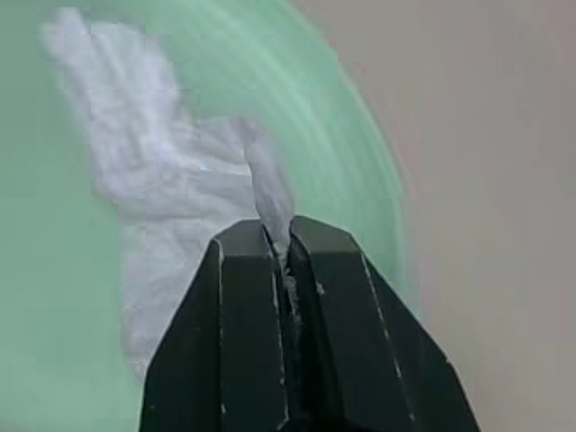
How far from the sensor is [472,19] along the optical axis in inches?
14.30

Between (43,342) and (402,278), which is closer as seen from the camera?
(43,342)

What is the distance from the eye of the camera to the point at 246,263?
0.267 ft

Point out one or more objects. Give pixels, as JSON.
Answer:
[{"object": "crumpled white tissue", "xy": [150, 163]}]

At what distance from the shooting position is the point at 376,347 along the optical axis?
73 mm

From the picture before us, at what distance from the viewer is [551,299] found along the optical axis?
0.31 meters

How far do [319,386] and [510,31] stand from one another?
0.35 m

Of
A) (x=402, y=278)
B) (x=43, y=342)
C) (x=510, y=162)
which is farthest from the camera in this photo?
(x=510, y=162)

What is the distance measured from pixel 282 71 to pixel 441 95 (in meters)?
0.10

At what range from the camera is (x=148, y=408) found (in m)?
0.07

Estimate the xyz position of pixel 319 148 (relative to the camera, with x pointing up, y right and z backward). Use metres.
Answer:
(0.025, 0.011, -0.259)

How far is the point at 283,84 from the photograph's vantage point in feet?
0.86

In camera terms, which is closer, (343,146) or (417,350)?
(417,350)

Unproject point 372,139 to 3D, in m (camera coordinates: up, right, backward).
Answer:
(0.029, 0.031, -0.263)

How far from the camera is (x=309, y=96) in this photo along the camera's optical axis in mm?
264

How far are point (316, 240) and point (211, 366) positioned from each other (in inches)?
0.95

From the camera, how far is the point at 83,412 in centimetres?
17.1
